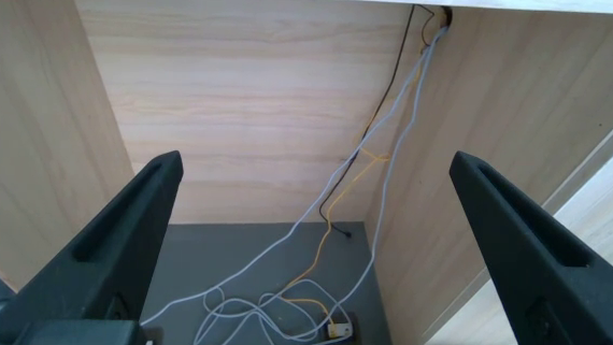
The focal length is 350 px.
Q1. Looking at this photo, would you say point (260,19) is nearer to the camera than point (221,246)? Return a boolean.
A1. true

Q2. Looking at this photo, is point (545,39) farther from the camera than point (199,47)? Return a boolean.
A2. false

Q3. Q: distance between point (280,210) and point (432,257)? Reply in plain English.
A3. Around 519 millimetres.

